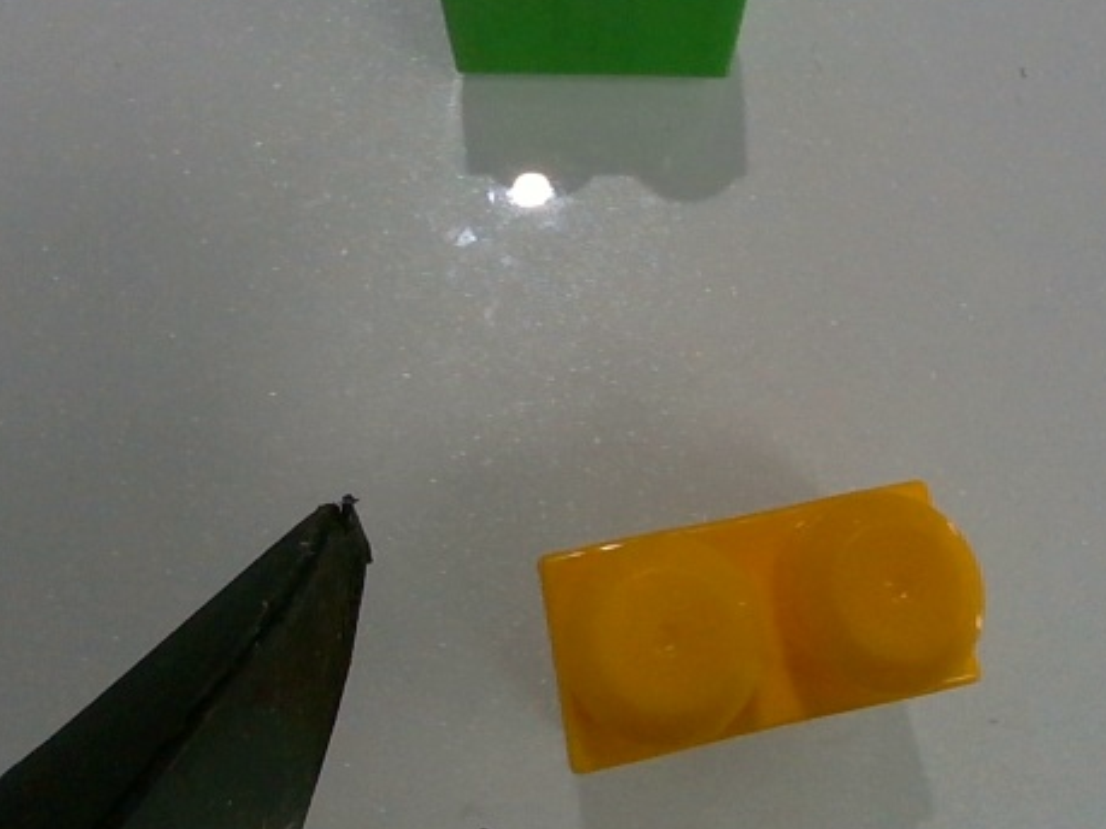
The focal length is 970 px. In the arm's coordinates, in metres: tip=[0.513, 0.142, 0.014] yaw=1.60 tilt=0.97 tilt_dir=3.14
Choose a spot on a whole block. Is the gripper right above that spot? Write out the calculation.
Whole block: at (765, 622)
Where the gripper would land: (684, 546)
Offset right in the image ≈ 0.012 m
Offset up in the image ≈ -0.009 m
Image right, in the arm's axes = (cos(yaw), sin(yaw)) = (cos(1.60), sin(1.60)) = (-0.029, 1.000)
Image up, in the arm's axes = (-sin(yaw), cos(yaw)) = (-1.000, -0.029)
Move = offset right * image right + offset up * image up = 0.012 * (-0.029, 1.000) + (-0.009) * (-1.000, -0.029) = (0.009, 0.012) m
Goal = tip + move = (0.513, 0.142) + (0.009, 0.012) = (0.522, 0.154) m
Length of the move = sqrt(0.009^2 + 0.012^2) = 0.015 m
Lined up (within 0.02 m)? 0.015 < 0.02, so yes
